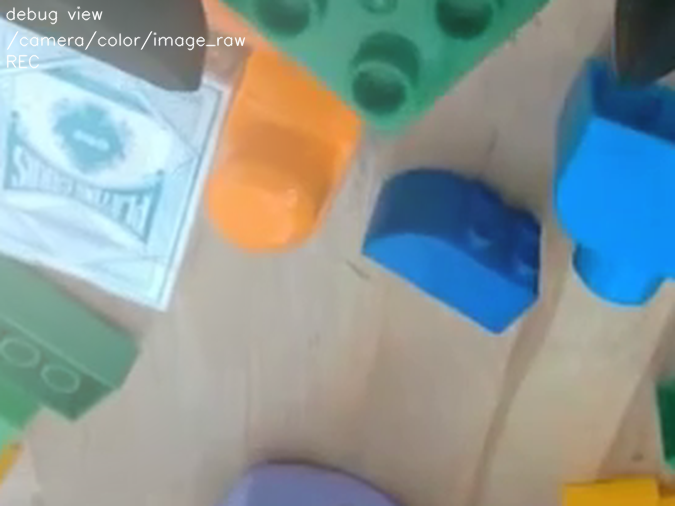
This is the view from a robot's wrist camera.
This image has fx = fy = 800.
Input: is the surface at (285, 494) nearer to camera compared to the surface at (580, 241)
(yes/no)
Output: no
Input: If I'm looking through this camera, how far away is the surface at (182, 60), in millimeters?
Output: 102 mm
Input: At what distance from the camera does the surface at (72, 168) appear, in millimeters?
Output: 241 mm
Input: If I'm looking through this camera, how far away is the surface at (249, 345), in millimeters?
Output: 303 mm
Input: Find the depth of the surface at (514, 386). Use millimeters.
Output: 288 mm
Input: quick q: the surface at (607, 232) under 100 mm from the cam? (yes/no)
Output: no
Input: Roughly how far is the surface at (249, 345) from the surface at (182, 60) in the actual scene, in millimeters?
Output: 209 mm
